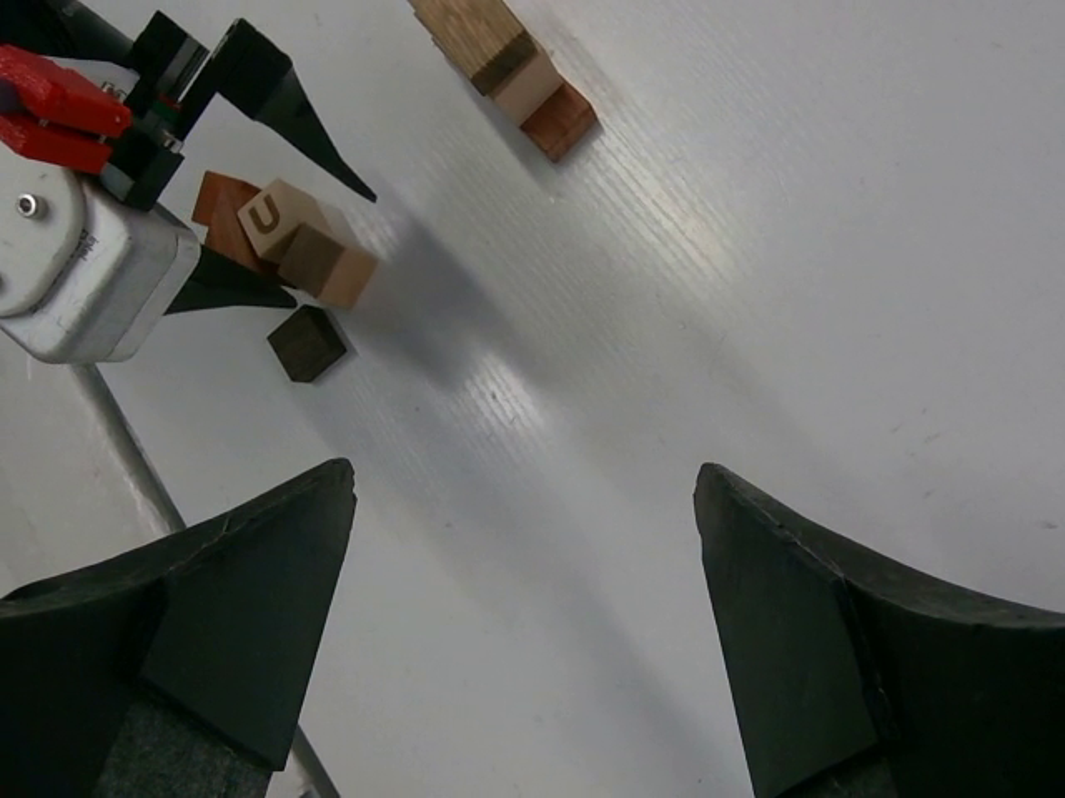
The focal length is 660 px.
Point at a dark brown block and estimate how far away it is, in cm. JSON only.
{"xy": [308, 344], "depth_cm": 33.5}
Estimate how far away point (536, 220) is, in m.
0.315
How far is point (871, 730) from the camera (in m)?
0.068
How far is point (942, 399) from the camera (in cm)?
26.0
